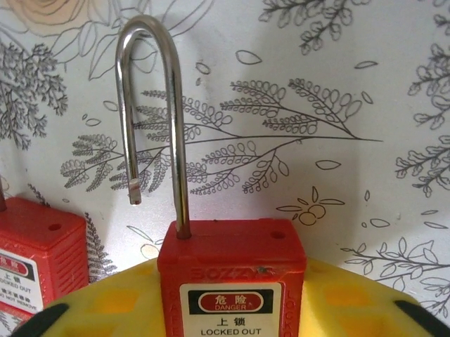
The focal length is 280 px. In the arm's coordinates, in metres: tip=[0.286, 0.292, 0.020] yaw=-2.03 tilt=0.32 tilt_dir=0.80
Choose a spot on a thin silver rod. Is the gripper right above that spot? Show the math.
Thin silver rod: pixel (143, 26)
Going straight down, the gripper lands at: (230, 272)
Gap right in the picture ≈ -0.023 m
Gap up in the picture ≈ 0.077 m
Picture right, in the arm's axes = (cos(yaw), sin(yaw)) = (cos(-2.03), sin(-2.03)) = (-0.443, -0.896)
Picture up, in the arm's axes = (-sin(yaw), cos(yaw)) = (0.896, -0.443)
Move = gap right × picture right + gap up × picture up = -0.023 × (-0.443, -0.896) + 0.077 × (0.896, -0.443) = (0.079, -0.014) m
New position = tip + move = (0.286, 0.292) + (0.079, -0.014) = (0.365, 0.278) m
Distance to move = √(0.079² + (-0.014)²) = 0.080 m
Lined up (within 0.02 m)? 0.080 ≥ 0.02, so no
